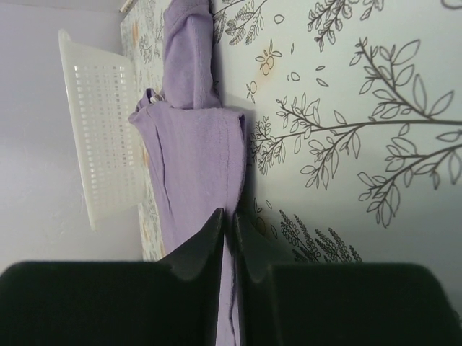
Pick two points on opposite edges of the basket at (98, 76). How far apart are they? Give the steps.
Real size ≈ 28.7 cm
Edge pixels: (94, 48), (120, 210)
Size in the image = √((120 − 94)² + (210 − 48)²) = 164 px
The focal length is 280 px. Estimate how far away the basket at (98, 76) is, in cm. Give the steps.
Distance from the camera = focal length × real size ÷ size in the image = 280 × 28.7 ÷ 164 = 49.0 cm
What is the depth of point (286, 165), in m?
0.110
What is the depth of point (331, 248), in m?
0.093
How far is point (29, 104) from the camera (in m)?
0.657
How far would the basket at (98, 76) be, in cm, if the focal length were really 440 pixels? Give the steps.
Distance from the camera = focal length × real size ÷ size in the image = 440 × 28.7 ÷ 164 = 77.0 cm
